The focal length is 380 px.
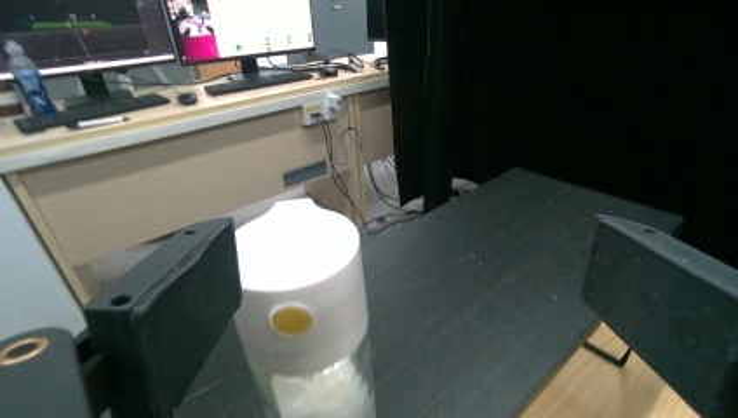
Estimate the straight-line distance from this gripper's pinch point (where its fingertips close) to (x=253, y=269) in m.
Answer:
0.058

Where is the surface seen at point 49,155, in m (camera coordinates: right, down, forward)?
(-0.936, -0.159, 1.101)

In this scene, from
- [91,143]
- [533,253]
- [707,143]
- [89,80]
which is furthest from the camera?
[89,80]

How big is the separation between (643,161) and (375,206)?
140.5cm

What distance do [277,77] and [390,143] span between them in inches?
23.16

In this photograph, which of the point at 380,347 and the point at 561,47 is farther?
the point at 561,47

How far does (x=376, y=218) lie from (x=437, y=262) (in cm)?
168.6

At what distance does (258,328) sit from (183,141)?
53.31 inches

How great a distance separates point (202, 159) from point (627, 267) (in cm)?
146.4

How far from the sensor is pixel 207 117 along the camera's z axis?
51.49 inches

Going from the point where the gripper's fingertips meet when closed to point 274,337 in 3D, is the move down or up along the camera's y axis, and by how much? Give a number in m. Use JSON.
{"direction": "down", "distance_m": 0.038}

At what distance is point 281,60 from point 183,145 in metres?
0.800

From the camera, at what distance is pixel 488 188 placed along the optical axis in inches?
17.77

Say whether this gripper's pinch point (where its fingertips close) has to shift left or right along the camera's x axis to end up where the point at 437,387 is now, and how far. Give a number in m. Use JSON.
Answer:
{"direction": "right", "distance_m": 0.031}

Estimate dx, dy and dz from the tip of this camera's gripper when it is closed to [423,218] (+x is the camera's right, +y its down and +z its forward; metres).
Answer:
(0.048, 0.002, 0.286)

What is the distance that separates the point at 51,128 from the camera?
119.4cm

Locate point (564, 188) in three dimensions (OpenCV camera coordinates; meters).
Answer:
(0.226, -0.024, 0.435)

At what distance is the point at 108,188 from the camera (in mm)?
1241

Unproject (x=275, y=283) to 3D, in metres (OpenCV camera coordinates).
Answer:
(-0.032, 0.025, 0.130)

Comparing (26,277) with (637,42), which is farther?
(26,277)

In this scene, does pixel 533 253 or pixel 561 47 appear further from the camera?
pixel 561 47

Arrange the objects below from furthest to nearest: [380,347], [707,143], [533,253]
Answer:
[707,143], [533,253], [380,347]

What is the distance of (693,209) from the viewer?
2.629 feet

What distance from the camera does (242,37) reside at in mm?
1616

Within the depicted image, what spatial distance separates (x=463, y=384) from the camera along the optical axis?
8.89 inches

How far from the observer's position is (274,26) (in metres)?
1.651

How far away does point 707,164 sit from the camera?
0.764 m
